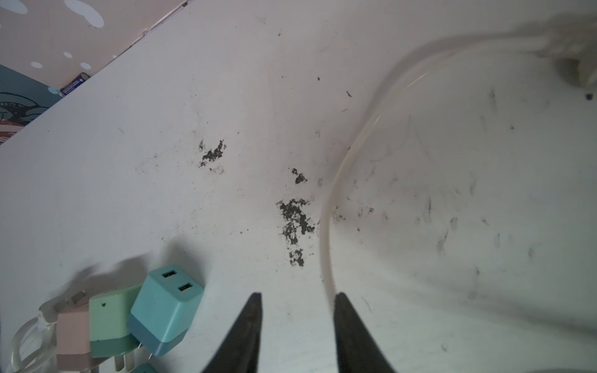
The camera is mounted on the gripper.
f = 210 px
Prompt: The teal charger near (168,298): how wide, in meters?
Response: 0.045 meters.

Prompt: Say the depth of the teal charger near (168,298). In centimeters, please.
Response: 15.6 centimeters.

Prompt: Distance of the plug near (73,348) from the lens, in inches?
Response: 6.9 inches.

